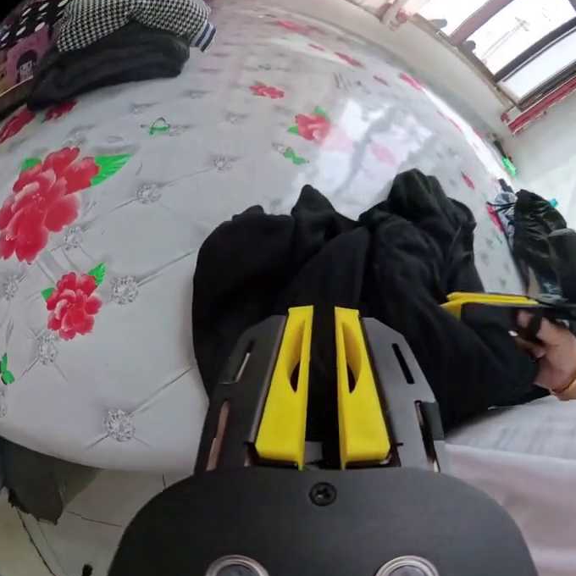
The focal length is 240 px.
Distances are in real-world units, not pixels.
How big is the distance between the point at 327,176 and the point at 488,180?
1.107 meters

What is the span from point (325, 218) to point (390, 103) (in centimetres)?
84.2

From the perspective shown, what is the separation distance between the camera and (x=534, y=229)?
1.932ft

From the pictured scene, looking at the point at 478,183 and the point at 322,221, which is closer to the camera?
the point at 322,221

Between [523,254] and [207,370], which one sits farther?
[523,254]

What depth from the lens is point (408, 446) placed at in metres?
0.053

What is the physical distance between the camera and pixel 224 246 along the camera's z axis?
0.832 feet

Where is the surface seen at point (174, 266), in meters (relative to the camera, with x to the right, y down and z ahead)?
(-0.141, -0.028, 0.283)

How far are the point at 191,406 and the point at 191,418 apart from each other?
0.046ft

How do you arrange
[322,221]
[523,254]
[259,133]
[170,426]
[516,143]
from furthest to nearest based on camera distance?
[516,143] > [523,254] > [259,133] > [322,221] > [170,426]

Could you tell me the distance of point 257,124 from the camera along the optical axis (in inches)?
16.69

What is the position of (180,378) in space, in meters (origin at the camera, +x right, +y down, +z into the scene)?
(-0.120, 0.094, 0.236)

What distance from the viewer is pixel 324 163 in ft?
1.444

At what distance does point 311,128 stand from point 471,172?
84.2cm

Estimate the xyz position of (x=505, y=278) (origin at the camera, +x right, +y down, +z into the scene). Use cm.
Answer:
(71.2, -5.2, 57.6)

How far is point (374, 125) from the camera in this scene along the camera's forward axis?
1.933 feet

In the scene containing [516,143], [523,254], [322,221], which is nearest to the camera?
[322,221]

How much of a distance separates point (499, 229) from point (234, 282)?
3.373 feet

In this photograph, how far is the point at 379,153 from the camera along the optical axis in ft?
1.740

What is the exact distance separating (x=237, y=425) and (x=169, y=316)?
8.94 inches

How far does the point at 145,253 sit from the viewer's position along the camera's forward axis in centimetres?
27.6

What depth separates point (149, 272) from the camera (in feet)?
0.885
